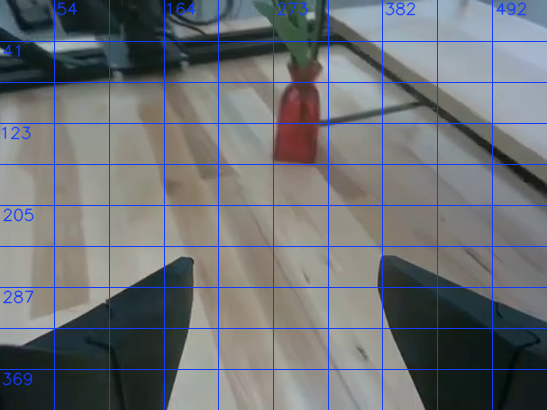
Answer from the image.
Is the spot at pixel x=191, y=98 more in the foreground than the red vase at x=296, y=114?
No

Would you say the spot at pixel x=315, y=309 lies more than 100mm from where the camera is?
Yes

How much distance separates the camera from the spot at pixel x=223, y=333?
289mm

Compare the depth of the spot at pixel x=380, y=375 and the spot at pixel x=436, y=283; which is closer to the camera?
The spot at pixel x=436, y=283

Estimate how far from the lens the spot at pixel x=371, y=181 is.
432mm

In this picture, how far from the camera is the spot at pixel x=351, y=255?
354mm

